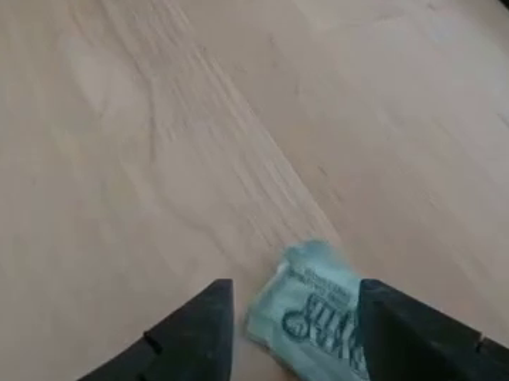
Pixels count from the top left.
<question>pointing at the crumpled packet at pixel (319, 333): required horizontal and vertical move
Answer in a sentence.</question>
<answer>It needs 0.007 m right and 0.011 m down.</answer>
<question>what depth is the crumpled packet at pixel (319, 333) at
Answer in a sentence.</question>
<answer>That's 0.113 m.</answer>
